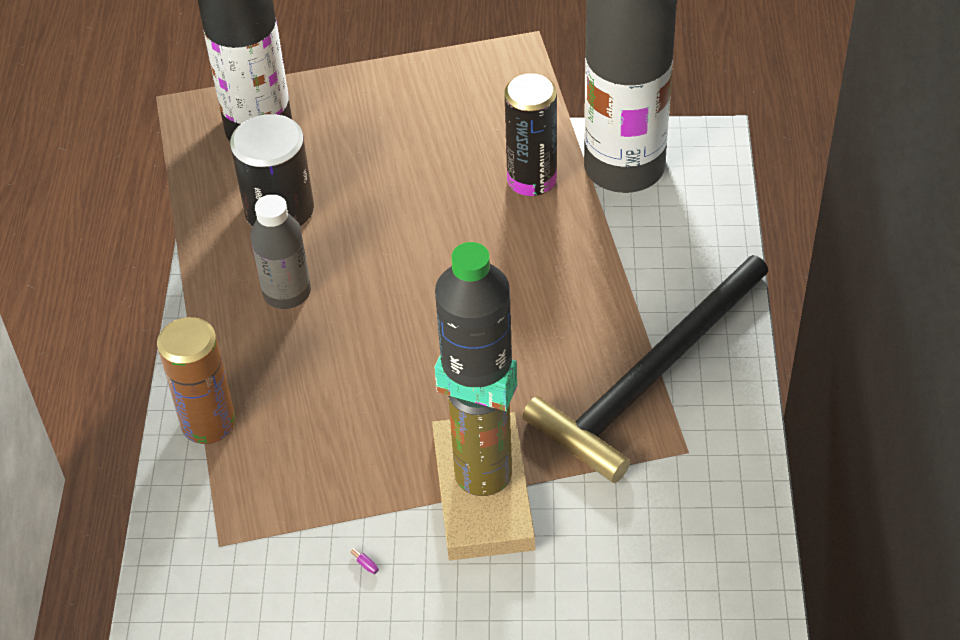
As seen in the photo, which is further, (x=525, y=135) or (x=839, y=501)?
(x=839, y=501)

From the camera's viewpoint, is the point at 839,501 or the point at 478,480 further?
the point at 839,501

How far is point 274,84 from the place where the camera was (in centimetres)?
184.6

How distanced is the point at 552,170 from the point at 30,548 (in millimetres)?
972

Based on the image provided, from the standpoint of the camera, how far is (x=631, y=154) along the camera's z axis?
1.80 metres

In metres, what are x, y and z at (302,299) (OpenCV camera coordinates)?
(-0.180, -0.021, 1.759)

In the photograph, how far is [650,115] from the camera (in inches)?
69.40

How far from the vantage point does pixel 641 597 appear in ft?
5.04

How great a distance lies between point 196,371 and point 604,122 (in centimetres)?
50.2

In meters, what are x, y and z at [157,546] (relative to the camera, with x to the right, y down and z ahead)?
(-0.295, 0.207, 1.587)

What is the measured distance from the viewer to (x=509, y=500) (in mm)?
1576

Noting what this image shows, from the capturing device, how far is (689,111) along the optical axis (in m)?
2.94

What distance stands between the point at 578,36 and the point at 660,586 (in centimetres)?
170.0

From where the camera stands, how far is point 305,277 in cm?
174.5

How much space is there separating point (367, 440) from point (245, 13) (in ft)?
1.50

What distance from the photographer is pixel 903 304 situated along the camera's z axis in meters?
1.58

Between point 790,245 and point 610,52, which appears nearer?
point 610,52
